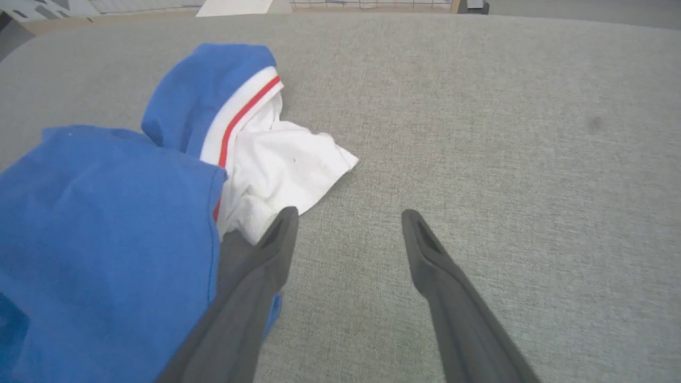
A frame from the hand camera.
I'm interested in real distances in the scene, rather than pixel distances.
I'm wondering how far the point at 531,246 is from the point at 434,223. Round it.
6 cm
Is it the point at 434,271 or the point at 434,223 that's farther from the camera?
the point at 434,223
Estimate the camera's range to the point at 531,246. Round it.
15 cm
the depth at the white sleeve at pixel 287,165? Round it.
17 cm
Given the point at 534,344 and the point at 520,41, return the one closer to the camera.
the point at 534,344
quick q: the point at 538,179 under 31 cm from the cam? Return a boolean.
true
Please give distance of the point at 538,179 from the white sleeve at pixel 287,165. Round it.
16 cm
